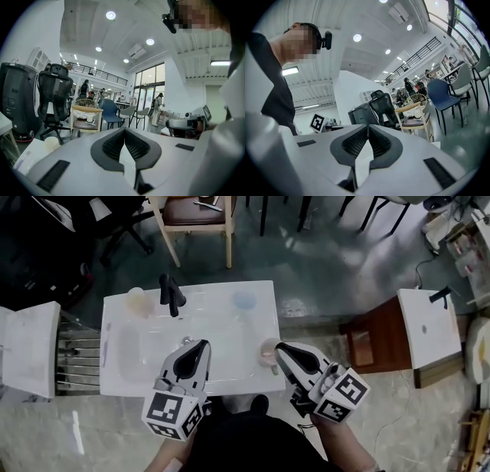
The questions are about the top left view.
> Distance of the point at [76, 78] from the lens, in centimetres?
It's roughly 434.1 cm from the lens.
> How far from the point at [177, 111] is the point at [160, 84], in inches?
Looks like 89.2 in.
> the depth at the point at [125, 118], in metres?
Its depth is about 1.512 m.
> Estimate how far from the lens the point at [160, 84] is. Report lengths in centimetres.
About 378.2 cm from the camera.
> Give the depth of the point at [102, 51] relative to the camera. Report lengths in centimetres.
The camera is 464.0 cm from the point at [102, 51].
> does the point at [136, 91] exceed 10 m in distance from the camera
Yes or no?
No.
